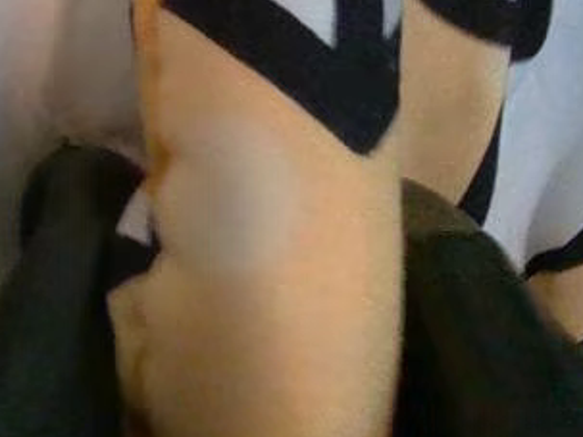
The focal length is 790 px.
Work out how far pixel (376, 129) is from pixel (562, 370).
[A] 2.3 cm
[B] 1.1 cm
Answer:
A
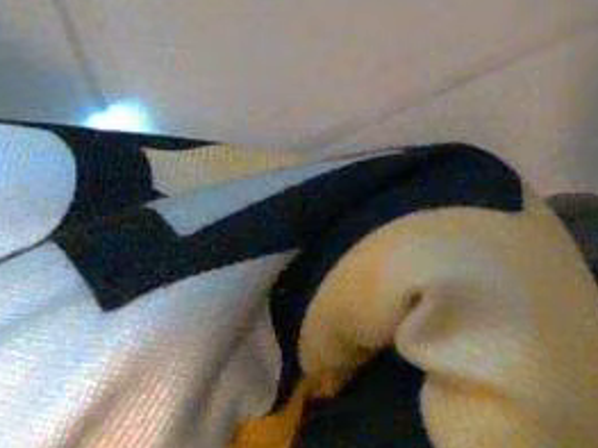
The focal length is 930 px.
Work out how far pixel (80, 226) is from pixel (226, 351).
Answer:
1.5 cm
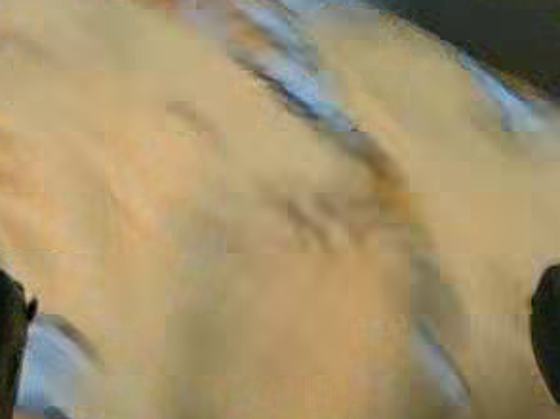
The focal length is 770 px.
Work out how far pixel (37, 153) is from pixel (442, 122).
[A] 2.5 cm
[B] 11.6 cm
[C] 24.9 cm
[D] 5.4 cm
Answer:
C
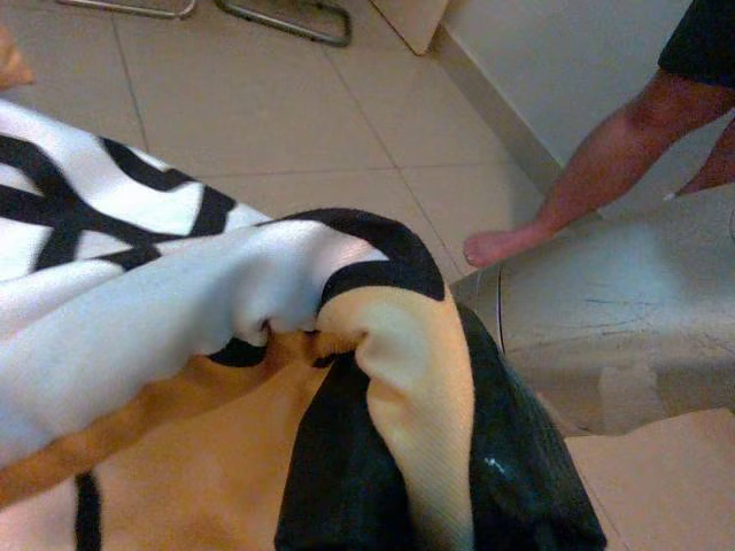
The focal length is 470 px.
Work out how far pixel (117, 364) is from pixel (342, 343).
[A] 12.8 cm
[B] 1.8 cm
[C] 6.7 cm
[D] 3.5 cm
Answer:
D
